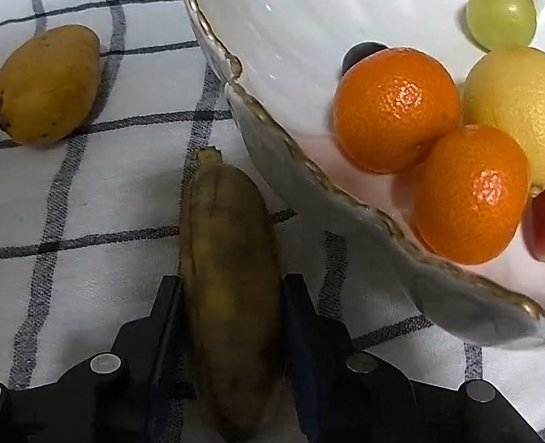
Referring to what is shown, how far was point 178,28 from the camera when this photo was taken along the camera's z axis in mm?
210

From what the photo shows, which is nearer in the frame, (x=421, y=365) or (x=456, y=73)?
(x=421, y=365)

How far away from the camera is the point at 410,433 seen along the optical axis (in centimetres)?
6.2

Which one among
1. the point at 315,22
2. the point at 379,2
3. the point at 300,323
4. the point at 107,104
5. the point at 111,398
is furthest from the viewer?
the point at 379,2

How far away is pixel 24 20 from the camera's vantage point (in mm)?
212

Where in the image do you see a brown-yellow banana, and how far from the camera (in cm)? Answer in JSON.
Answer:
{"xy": [228, 274], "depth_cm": 10.8}

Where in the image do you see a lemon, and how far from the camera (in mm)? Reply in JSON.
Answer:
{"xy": [523, 113], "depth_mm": 124}

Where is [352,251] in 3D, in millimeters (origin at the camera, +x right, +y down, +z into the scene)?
(29, 11, 145)

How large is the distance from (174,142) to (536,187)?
0.149m

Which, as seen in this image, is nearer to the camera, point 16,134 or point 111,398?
point 111,398

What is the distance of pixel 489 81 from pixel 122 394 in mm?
156

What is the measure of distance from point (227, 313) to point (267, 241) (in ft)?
0.088

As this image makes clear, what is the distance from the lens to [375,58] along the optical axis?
13.0 cm

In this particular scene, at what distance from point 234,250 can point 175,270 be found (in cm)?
3.3

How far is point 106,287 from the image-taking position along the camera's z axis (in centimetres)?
12.9

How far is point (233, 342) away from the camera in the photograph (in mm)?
101

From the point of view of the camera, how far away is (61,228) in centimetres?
13.8

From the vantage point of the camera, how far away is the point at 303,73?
0.174 meters

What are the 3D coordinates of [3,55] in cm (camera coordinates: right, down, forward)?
(-16.4, -9.9, 19.2)

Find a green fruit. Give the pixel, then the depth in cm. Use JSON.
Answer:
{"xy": [500, 12], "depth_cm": 18.9}
